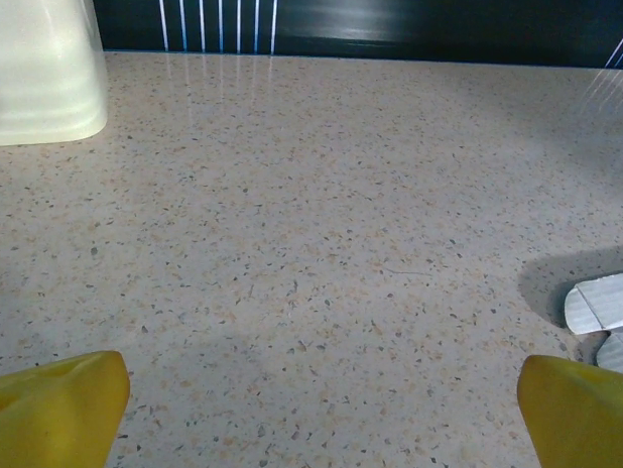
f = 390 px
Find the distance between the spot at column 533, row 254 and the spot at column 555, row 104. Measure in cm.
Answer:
26.5 cm
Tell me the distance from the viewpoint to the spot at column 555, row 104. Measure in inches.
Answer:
16.9 in
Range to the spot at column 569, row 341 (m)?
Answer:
0.212 m
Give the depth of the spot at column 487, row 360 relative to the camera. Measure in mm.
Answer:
197 mm
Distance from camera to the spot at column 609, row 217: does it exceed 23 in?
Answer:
no
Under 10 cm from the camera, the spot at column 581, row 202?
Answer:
no
